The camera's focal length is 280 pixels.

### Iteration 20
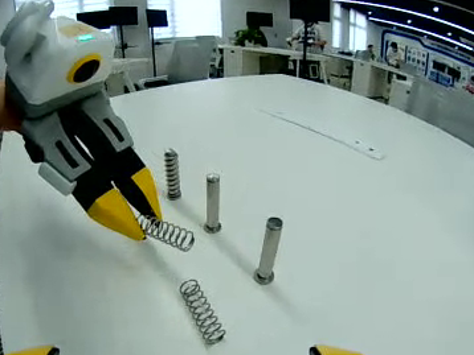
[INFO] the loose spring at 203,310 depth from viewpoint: 7.1 inches
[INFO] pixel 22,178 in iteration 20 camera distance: 13.9 inches
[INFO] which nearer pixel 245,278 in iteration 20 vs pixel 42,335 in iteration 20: pixel 42,335 in iteration 20

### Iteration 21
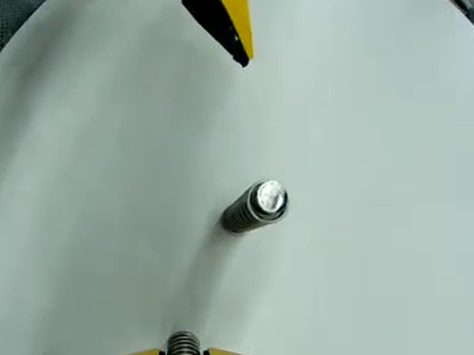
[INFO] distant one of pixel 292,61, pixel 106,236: pixel 292,61

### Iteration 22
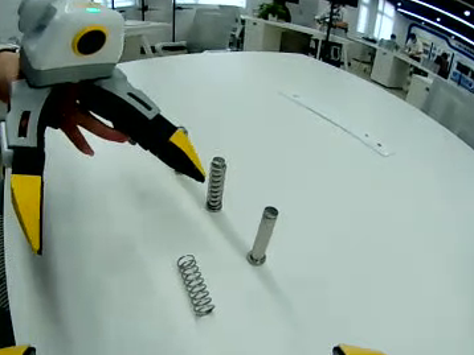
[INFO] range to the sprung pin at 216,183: 10.6 inches
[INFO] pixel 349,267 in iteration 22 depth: 9.9 inches
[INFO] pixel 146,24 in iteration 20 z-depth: 161.7 inches

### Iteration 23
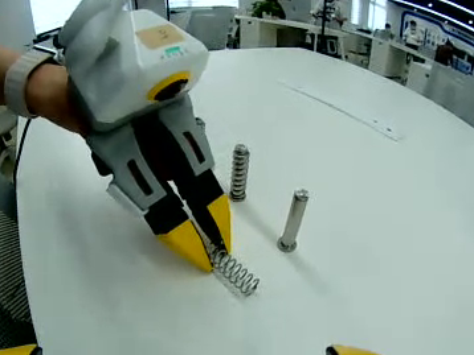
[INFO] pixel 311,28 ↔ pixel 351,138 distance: 138.8 inches
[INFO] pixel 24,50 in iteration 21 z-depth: 6.2 inches
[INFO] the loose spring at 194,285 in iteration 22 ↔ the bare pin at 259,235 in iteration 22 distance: 2.6 inches
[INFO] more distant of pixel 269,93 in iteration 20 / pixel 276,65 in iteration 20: pixel 276,65 in iteration 20
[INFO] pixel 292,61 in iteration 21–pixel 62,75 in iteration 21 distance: 6.4 inches
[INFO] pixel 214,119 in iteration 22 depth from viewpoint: 18.6 inches
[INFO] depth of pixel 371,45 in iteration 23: 178.3 inches
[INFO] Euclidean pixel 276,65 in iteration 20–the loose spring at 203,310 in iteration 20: 174.4 inches
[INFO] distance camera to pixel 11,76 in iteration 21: 5.9 inches
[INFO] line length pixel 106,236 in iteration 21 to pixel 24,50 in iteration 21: 6.6 inches
